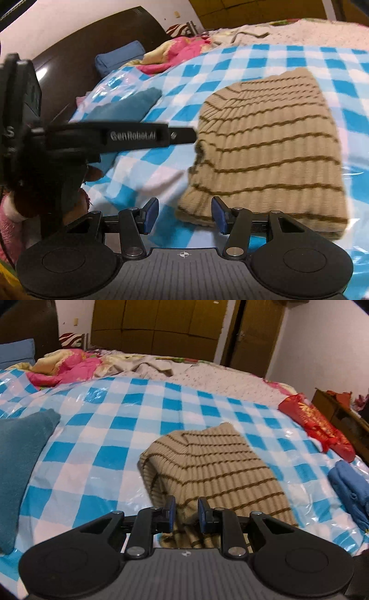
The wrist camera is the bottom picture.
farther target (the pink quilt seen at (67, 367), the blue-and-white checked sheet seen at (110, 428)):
The pink quilt.
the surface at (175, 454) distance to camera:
248 mm.
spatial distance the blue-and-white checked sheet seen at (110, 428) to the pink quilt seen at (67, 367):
539 mm.
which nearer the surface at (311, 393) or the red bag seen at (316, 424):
The red bag seen at (316, 424).
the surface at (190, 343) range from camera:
1805 mm.
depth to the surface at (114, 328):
1529 mm.
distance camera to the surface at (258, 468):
253 mm.
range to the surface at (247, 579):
43 mm.
